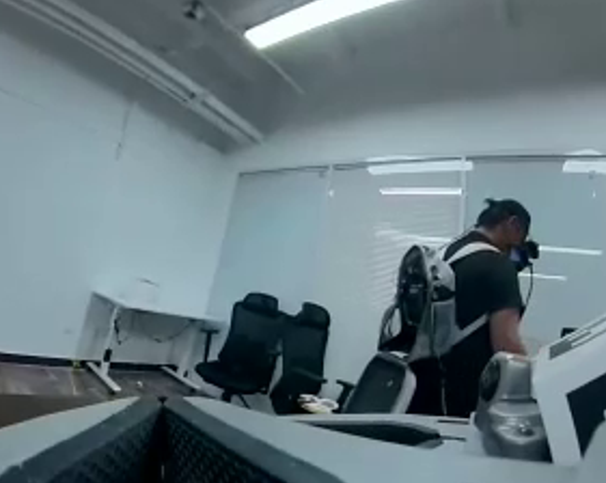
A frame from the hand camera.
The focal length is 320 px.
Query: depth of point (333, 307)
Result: 2.68 m
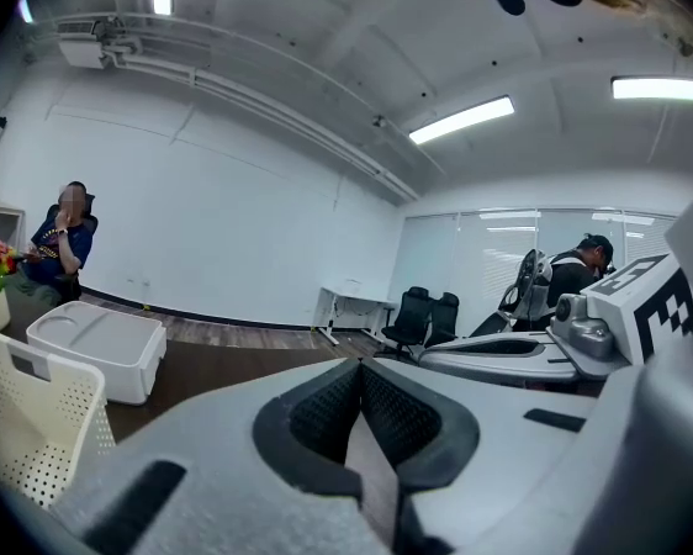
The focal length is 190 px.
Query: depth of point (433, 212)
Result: 2.75 m
